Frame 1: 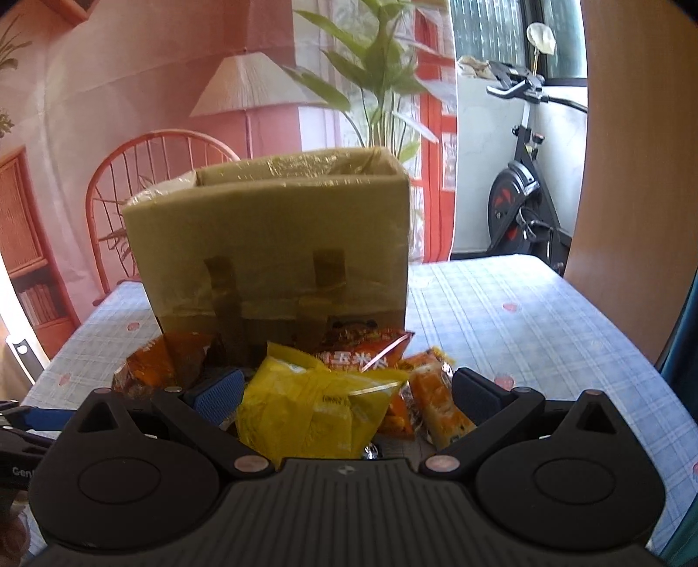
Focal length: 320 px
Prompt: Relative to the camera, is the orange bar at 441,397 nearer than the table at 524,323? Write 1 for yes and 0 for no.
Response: 1

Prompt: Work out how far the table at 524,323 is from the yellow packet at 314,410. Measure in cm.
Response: 34.1 cm

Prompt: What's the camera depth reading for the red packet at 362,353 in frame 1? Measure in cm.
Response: 29.4 cm

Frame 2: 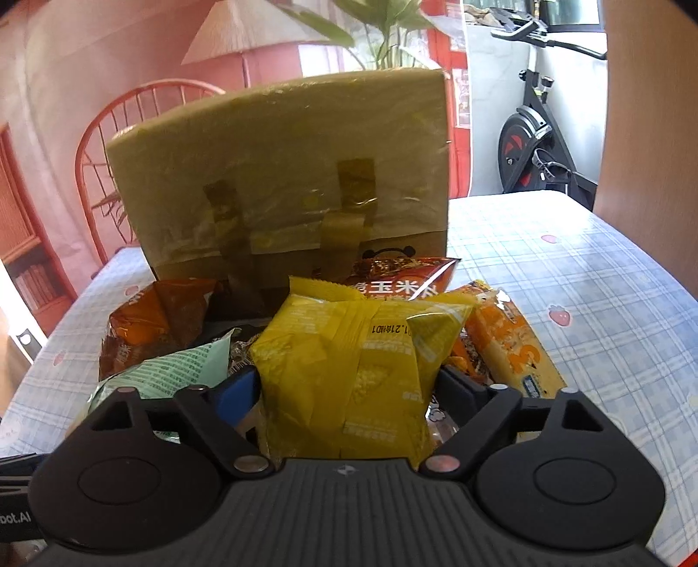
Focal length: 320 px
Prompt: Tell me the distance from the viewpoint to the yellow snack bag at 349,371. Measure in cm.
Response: 11.9 cm

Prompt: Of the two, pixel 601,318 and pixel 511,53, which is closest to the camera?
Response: pixel 601,318

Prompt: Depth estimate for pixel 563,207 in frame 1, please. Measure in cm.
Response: 124.7 cm

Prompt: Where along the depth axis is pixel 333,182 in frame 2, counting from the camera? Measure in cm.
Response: 24.0 cm

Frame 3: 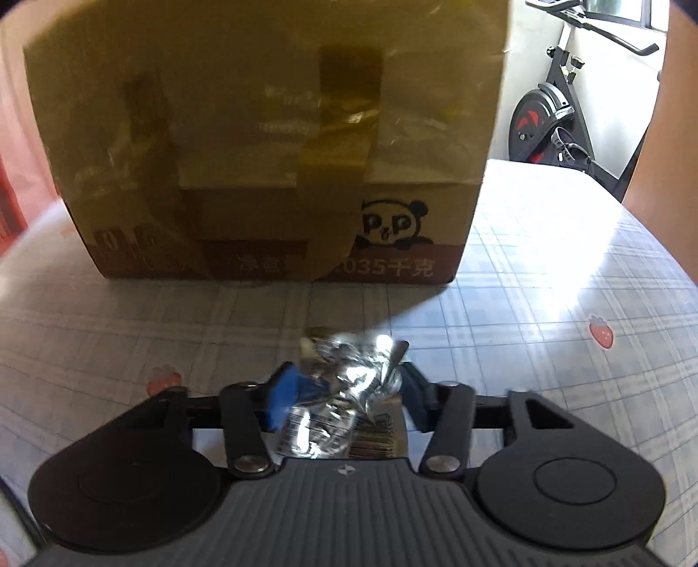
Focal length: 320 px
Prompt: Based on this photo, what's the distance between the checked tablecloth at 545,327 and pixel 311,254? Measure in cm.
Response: 15.8 cm

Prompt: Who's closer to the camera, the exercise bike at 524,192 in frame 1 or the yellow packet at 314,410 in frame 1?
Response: the yellow packet

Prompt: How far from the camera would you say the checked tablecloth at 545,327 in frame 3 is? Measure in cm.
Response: 18.3 cm

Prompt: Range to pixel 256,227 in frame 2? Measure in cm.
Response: 26.3 cm

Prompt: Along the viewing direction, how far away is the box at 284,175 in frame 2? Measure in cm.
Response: 23.6 cm

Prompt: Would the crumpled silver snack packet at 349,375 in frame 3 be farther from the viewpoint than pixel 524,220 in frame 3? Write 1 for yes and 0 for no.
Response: 0

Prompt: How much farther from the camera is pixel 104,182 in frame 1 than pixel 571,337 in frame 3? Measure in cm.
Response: 35.2 cm

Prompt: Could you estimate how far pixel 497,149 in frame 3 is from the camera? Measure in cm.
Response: 138.5 cm

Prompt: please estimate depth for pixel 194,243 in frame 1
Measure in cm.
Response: 29.4 cm

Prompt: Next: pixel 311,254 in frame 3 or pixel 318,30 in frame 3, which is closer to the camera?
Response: pixel 318,30 in frame 3

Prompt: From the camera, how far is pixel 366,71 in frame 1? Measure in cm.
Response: 58.3 cm

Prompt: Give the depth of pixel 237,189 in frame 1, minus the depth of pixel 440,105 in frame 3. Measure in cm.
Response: 14.1 cm

